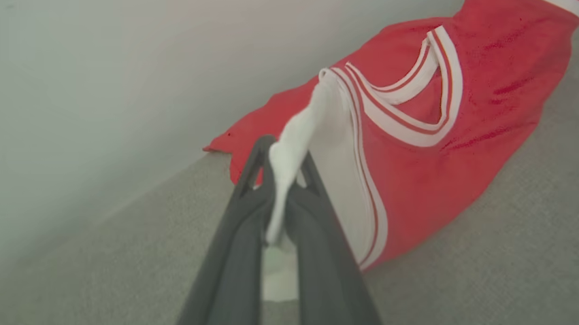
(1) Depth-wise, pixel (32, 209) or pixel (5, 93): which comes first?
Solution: pixel (5, 93)
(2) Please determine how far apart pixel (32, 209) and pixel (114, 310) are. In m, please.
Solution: approx. 0.347 m
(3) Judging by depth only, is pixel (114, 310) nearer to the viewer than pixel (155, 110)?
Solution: yes
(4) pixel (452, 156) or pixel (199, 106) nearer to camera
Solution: pixel (452, 156)
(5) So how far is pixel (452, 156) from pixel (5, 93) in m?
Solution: approx. 0.486 m
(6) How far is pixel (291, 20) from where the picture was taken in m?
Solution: approx. 0.464 m
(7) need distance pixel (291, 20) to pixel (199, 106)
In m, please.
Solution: approx. 0.188 m
